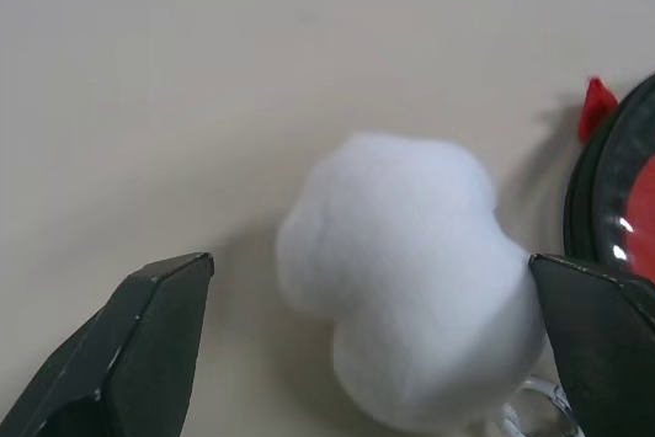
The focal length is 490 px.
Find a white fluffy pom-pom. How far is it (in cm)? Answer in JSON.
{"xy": [414, 300], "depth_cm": 9.1}
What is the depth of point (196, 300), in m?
0.092
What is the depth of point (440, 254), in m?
0.093
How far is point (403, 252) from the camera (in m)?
0.093
